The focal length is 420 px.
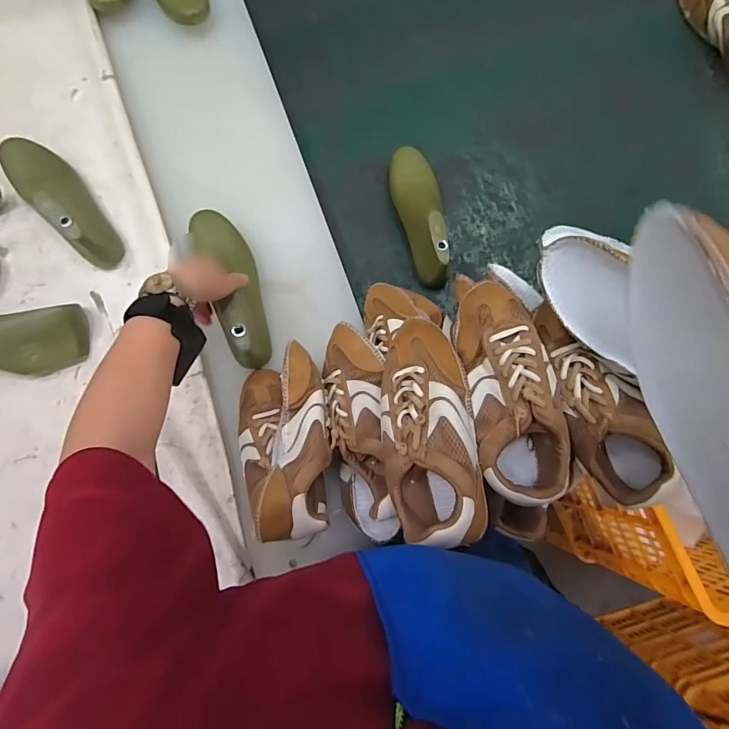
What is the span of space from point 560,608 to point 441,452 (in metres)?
0.144

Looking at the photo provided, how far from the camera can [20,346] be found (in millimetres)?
534

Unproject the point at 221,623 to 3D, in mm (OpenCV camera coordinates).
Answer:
(-74, 134, 215)

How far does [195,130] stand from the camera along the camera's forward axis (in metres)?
0.655

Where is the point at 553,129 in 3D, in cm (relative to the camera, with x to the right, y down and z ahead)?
(34.2, -42.6, 75.4)

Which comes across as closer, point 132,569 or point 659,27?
point 132,569

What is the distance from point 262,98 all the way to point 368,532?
67.2 cm

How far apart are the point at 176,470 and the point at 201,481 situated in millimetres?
34

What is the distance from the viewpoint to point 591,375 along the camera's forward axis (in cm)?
41.8

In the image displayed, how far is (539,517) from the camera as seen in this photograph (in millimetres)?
481

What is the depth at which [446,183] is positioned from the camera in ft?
2.290

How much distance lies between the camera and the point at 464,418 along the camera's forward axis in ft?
1.298

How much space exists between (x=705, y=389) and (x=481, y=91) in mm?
756

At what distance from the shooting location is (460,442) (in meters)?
0.379

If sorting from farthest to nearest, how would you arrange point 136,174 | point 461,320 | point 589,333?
point 136,174, point 461,320, point 589,333

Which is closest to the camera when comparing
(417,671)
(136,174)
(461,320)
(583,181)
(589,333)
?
(417,671)

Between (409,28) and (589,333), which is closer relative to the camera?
(589,333)

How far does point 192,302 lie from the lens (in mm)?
422

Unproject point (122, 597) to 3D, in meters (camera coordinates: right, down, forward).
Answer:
(-0.120, 0.115, 0.206)

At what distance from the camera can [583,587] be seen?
127.9cm

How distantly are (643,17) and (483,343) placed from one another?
848mm

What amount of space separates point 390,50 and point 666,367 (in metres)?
0.818

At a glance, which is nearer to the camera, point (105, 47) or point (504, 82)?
point (105, 47)
